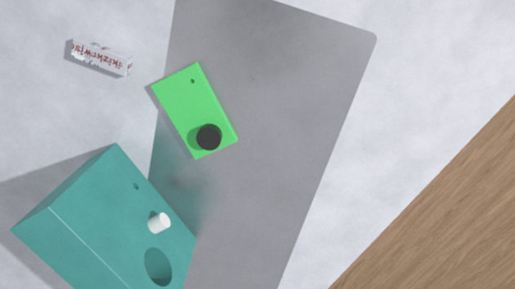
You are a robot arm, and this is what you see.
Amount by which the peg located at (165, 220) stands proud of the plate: 18 mm
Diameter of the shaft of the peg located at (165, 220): 20 mm
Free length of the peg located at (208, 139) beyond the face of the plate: 14 mm
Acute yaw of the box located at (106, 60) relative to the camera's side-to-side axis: 21°
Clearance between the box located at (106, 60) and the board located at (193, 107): 28 mm
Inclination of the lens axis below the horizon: 69°
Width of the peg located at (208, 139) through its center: 30 mm
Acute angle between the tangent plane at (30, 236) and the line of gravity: 90°
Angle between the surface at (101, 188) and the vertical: 0°
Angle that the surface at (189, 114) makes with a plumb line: 90°
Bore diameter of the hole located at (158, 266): 48 mm
